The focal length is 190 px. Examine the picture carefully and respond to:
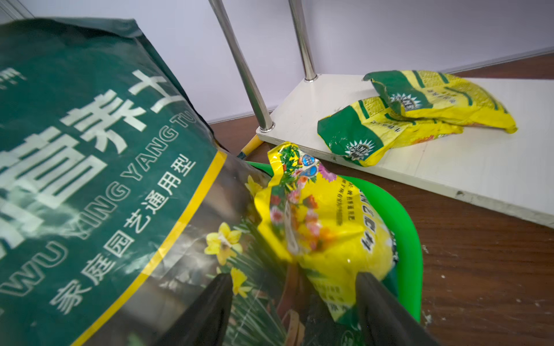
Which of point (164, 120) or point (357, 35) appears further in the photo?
point (357, 35)

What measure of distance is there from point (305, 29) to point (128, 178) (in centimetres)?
39.7

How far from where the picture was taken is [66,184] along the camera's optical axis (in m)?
0.106

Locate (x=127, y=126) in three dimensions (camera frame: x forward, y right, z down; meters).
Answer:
(0.127, -0.102, -0.029)

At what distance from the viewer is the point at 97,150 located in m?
0.117

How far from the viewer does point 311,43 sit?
1.401ft

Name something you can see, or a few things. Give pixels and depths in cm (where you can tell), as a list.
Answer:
- yellow flowered bag [323, 216]
- green basket [410, 233]: 15.8 cm

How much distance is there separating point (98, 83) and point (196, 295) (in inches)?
5.59

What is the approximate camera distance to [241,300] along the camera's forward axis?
0.119 m

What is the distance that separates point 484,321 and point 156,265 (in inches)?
11.31

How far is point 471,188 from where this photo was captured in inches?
7.56

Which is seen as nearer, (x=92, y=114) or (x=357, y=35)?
(x=92, y=114)

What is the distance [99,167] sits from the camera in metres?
0.115

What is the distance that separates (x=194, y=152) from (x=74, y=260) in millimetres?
81

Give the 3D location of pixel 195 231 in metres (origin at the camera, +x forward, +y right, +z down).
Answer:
(0.123, -0.055, 0.034)

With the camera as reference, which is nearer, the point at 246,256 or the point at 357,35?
the point at 246,256

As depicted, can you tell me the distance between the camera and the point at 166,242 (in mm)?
116

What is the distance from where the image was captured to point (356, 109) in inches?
9.93
